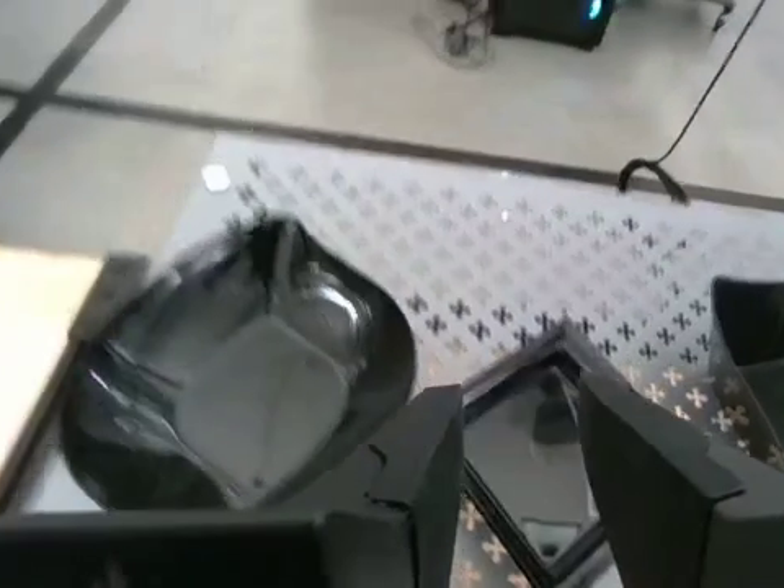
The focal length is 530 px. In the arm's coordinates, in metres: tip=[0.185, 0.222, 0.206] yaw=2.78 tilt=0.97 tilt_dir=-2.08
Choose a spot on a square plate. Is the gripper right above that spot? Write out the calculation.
Square plate: pixel (531, 428)
Where the gripper would land: (455, 479)
Offset right in the picture ≈ 0.023 m
Offset up in the picture ≈ 0.016 m
Picture right, in the arm's axes = (cos(yaw), sin(yaw)) = (cos(2.78), sin(2.78)) = (-0.935, 0.354)
Picture up, in the arm's axes = (-sin(yaw), cos(yaw)) = (-0.354, -0.935)
Move = offset right × picture right + offset up × picture up = 0.023 × (-0.935, 0.354) + 0.016 × (-0.354, -0.935) = (-0.027, -0.007) m
Target = tip + move = (0.185, 0.222) + (-0.027, -0.007) = (0.158, 0.215) m
Length of the move = √((-0.027)² + (-0.007)²) = 0.028 m
Lined up (within 0.02 m)? 0.028 ≥ 0.02, so no
